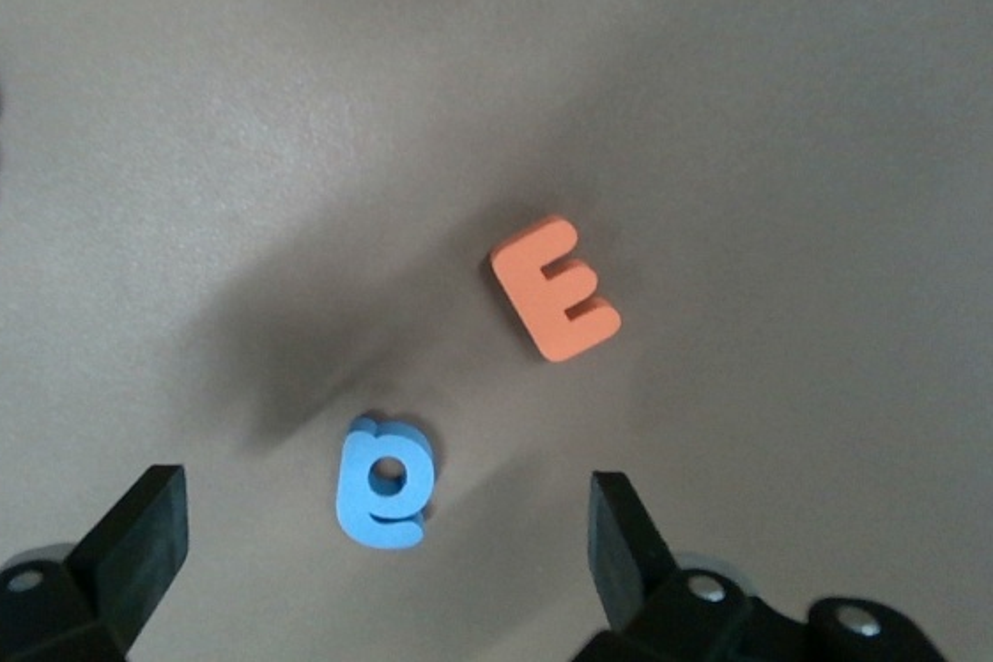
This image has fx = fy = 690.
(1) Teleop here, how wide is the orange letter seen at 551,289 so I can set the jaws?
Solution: approximately 19 mm
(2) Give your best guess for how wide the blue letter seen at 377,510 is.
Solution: approximately 23 mm
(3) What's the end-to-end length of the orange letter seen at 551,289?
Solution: approximately 32 mm
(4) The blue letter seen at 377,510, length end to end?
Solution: approximately 35 mm
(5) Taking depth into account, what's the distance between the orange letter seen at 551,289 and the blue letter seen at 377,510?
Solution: approximately 73 mm
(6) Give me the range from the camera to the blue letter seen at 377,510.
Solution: approximately 175 mm
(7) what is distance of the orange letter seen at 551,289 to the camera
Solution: approximately 159 mm
